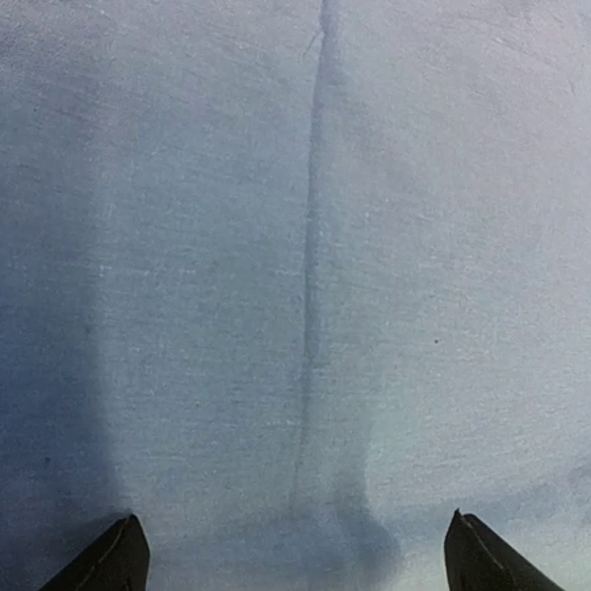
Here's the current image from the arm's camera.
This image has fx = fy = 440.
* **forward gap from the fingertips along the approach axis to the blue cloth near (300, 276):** 4.6 cm
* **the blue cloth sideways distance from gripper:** 0.1 cm right
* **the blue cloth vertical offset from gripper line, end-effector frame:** 4.8 cm up
